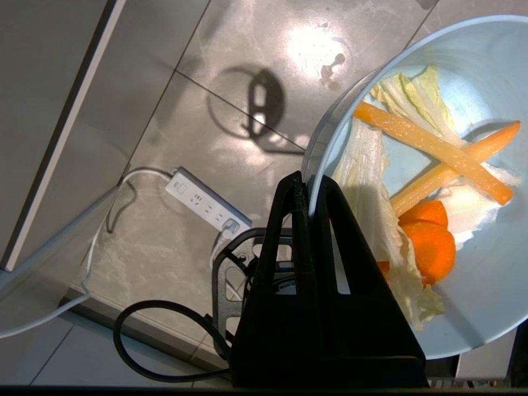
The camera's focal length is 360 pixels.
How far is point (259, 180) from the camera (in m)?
0.814
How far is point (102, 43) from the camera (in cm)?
32.0
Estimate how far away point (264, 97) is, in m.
0.746
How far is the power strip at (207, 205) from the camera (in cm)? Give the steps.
Physical size ≈ 6.2 cm
Edge pixels: (200, 216), (216, 194)
Size in the image = sqrt((216 - 200)^2 + (216 - 194)^2) = 27 px
Distance from the camera = focal length * physical size / size in the image = 360 * 6.2 / 27 = 82.7 cm
